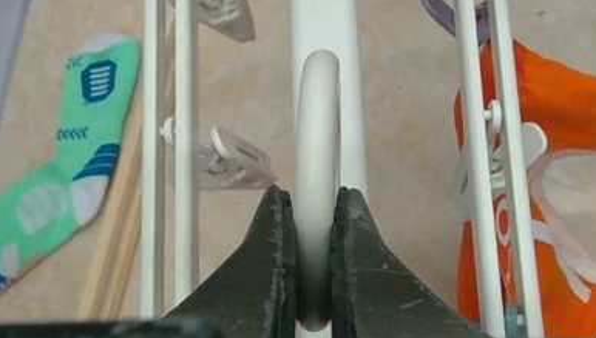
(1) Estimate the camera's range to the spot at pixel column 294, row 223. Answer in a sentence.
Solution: The estimated depth of the spot at pixel column 294, row 223 from the camera is 12.5 cm.
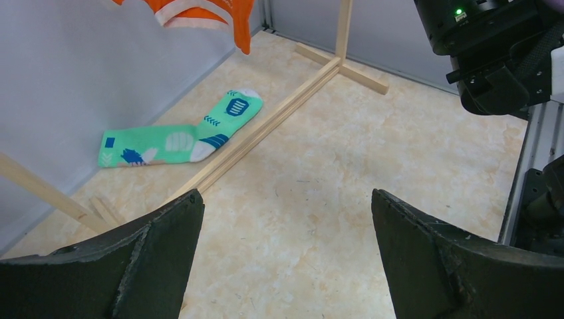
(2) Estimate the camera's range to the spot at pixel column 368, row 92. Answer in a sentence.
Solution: The estimated depth of the spot at pixel column 368, row 92 from the camera is 67.5 cm.
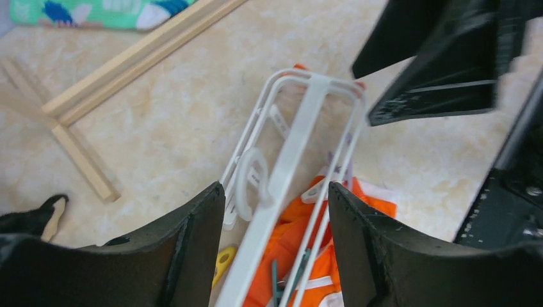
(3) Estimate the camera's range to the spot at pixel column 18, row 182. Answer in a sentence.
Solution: The estimated depth of the spot at pixel column 18, row 182 from the camera is 35.7 cm.
